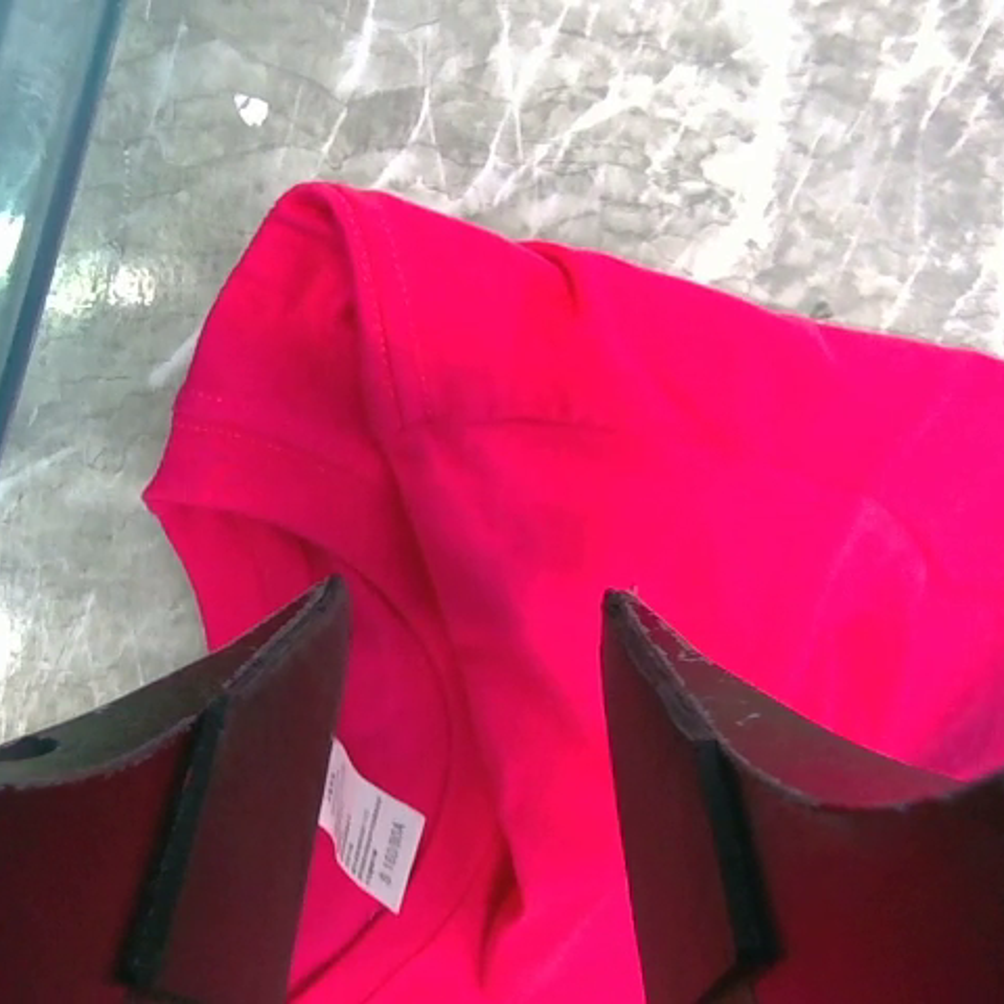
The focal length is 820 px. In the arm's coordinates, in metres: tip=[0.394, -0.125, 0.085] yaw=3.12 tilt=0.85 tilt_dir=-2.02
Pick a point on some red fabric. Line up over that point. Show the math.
Red fabric: pixel (919, 538)
Going straight down, the gripper lands at: (381, 550)
Gap right in the picture ~ 0.193 m
Gap up in the picture ~ -0.010 m
Picture right, in the arm's axes = (cos(yaw), sin(yaw)) = (cos(3.12), sin(3.12)) = (-1.000, 0.022)
Picture up, in the arm's axes = (-sin(yaw), cos(yaw)) = (-0.022, -1.000)
Move = gap right * picture right + gap up * picture up = 0.193 * (-1.000, 0.022) + (-0.010) * (-0.022, -1.000) = (-0.193, 0.014) m
Target = tip + move = (0.394, -0.125) + (-0.193, 0.014) = (0.201, -0.111) m
Distance to move = sqrt((-0.193)**2 + 0.014**2) = 0.194 m
Already lined up (within 0.02 m)? 0.194 >= 0.02, so no
